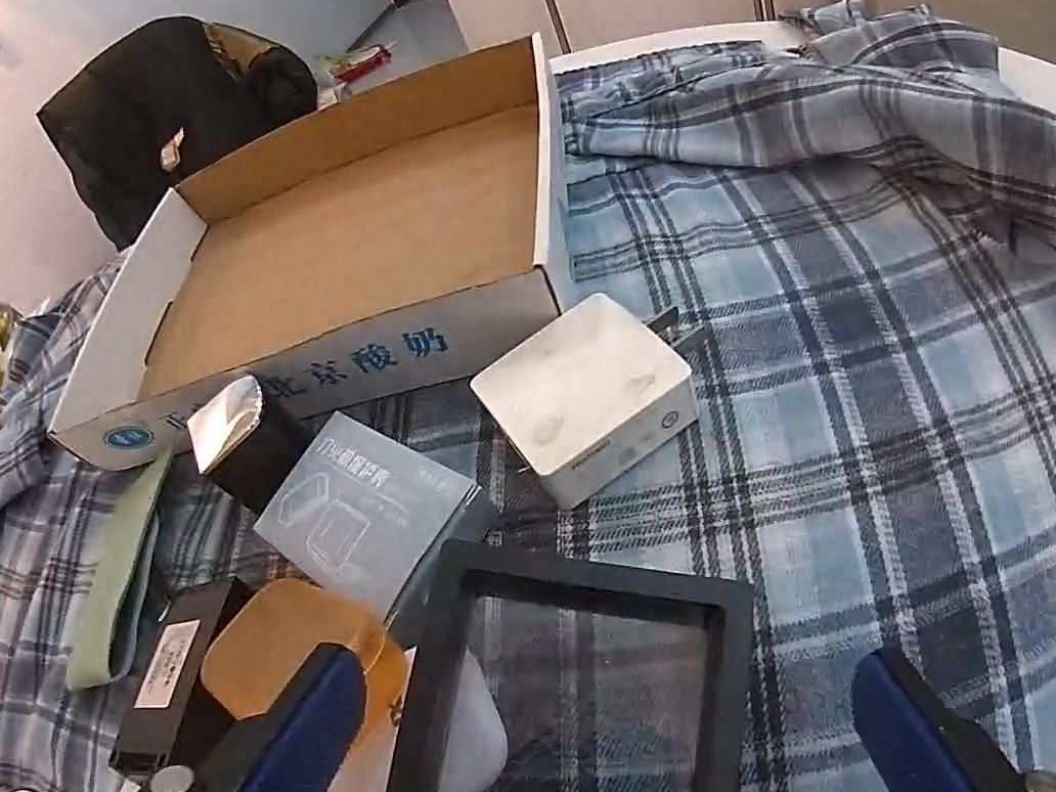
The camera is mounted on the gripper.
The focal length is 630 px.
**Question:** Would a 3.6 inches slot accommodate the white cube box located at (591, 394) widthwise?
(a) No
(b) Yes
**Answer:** b

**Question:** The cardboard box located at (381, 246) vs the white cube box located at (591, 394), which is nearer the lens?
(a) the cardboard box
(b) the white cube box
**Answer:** b

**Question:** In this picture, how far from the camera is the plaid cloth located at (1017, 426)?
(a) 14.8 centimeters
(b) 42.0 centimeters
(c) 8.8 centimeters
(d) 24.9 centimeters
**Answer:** a

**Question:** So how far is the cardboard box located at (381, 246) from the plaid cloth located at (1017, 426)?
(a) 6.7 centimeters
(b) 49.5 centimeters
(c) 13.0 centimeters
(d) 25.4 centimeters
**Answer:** d

